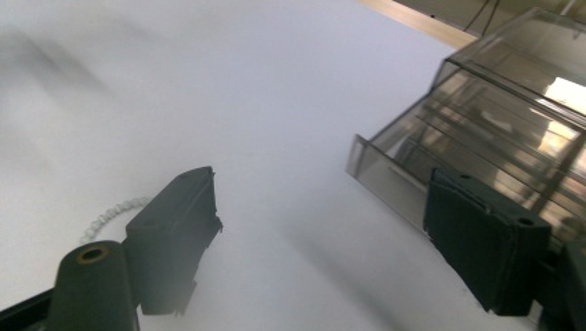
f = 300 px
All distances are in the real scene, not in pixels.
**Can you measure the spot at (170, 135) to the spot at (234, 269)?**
13.5 cm.

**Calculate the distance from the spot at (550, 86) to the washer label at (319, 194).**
Not found.

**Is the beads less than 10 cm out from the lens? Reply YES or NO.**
NO.

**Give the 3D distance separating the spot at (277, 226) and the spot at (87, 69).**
27.2 cm.

